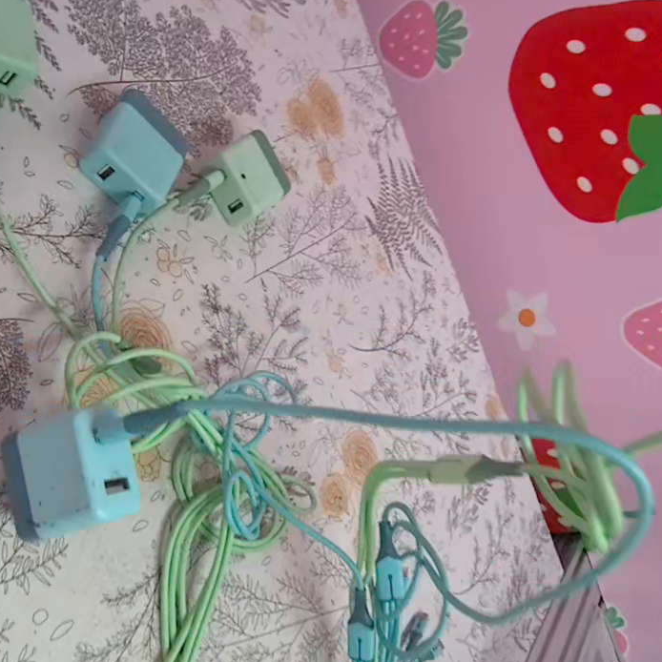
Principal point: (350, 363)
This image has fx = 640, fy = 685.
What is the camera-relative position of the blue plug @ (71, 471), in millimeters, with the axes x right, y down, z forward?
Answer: (-98, 26, 245)
